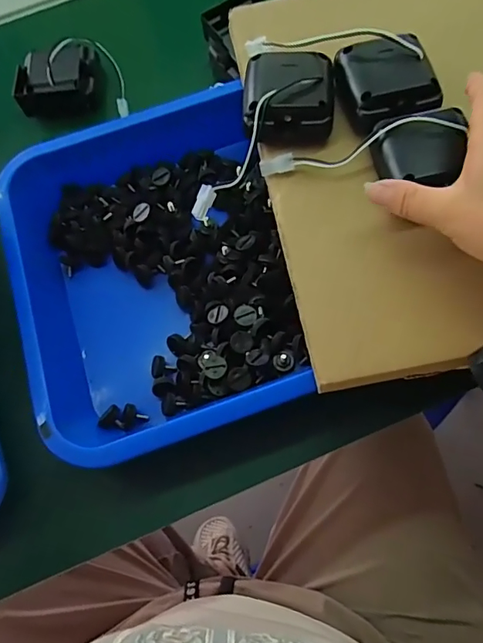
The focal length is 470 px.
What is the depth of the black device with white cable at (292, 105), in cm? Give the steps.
Edge pixels: (285, 52), (285, 146)
Actual span ≈ 6.9 cm
Span in the image = 146 - 52 = 94 px
Depth = focal length · actual span / span in the image = 470 · 6.9 / 94 = 34.5 cm
